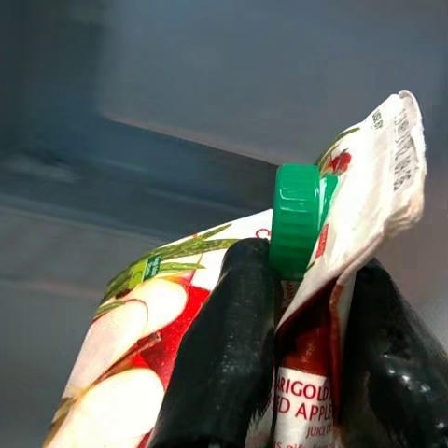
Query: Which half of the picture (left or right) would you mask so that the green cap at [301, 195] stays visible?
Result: Left
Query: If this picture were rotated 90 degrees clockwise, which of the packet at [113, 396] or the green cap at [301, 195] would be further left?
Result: The packet
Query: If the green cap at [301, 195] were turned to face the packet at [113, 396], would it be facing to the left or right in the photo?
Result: Left
